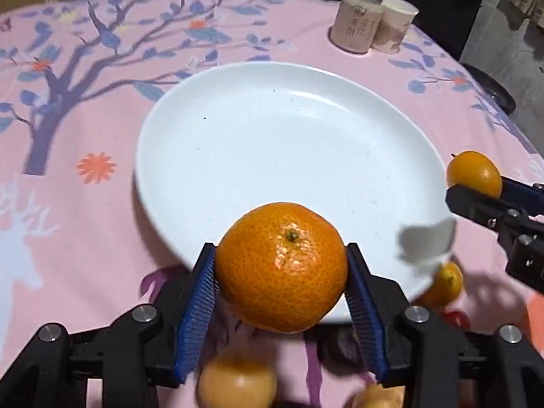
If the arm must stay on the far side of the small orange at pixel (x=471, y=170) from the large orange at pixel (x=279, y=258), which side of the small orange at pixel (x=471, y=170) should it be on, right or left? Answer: Right.
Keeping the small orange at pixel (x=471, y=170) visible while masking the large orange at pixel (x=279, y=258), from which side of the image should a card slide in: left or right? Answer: Left.
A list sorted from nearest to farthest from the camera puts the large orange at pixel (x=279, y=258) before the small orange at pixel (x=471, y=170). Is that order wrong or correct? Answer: Correct.
